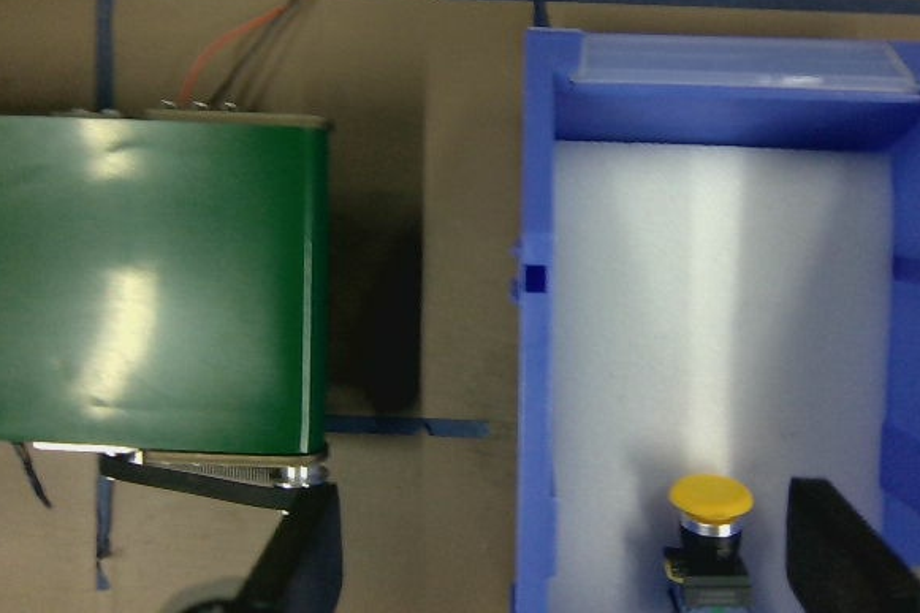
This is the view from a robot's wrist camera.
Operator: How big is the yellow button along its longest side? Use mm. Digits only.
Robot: 39
